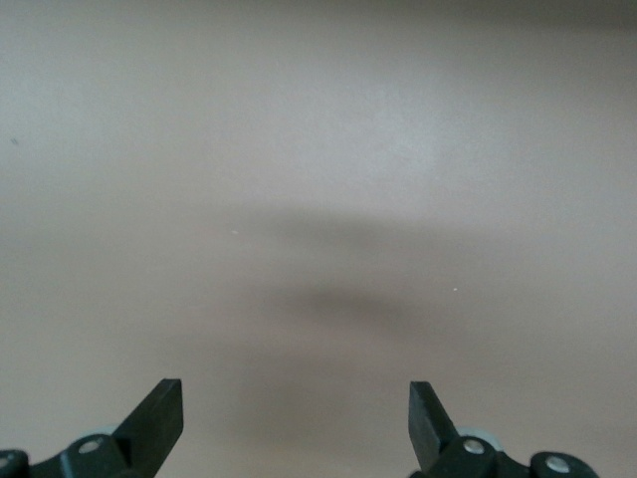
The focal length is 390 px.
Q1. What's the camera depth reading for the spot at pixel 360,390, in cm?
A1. About 48.8 centimetres.

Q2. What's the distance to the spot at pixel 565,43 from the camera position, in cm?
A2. The camera is 39.7 centimetres from the spot at pixel 565,43.

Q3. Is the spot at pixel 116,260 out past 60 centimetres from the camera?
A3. No.

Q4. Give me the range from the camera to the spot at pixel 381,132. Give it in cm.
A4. 43.5 centimetres.

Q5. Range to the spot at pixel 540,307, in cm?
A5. It's about 44.4 centimetres away.

